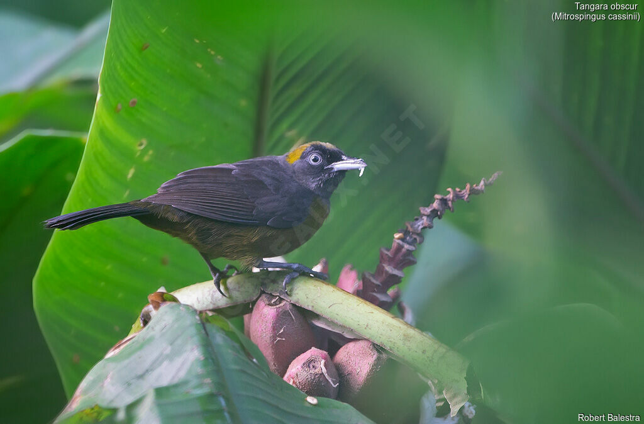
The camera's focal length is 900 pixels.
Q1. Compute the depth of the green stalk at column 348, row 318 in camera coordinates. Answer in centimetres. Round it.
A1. The green stalk at column 348, row 318 appears at a camera distance of 43 cm.

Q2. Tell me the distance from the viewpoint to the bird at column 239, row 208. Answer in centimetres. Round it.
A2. The distance from the camera to the bird at column 239, row 208 is 51 cm.

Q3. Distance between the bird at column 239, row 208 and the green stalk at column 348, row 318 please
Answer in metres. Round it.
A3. The distance from the bird at column 239, row 208 to the green stalk at column 348, row 318 is 0.11 m.

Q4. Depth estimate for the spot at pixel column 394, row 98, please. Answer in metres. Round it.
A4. The z-distance from the camera to the spot at pixel column 394, row 98 is 0.56 m.

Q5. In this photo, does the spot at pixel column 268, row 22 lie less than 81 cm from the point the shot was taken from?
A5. Yes.

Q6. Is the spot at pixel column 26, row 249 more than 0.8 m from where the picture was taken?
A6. No.

